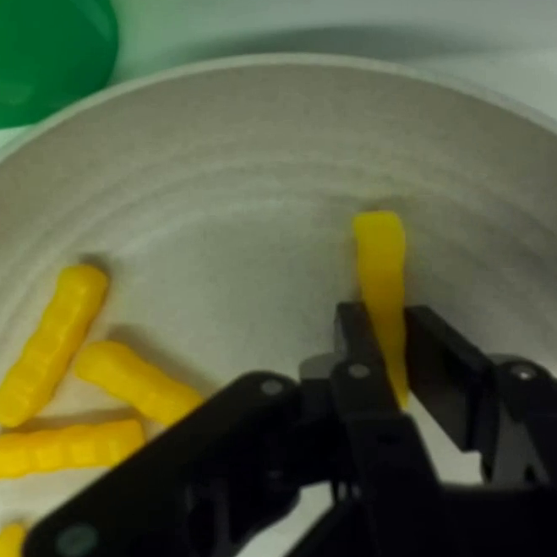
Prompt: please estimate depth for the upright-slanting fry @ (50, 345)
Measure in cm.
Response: 17.9 centimetres

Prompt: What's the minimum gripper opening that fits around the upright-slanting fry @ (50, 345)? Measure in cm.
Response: 1.3 centimetres

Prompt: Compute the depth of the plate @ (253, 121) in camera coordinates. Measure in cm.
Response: 16.4 centimetres

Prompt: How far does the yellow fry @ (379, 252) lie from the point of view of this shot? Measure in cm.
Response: 16.9 centimetres

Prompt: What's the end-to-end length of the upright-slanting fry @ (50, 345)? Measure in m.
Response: 0.054 metres

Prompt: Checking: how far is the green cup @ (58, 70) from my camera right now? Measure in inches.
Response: 5.8 inches

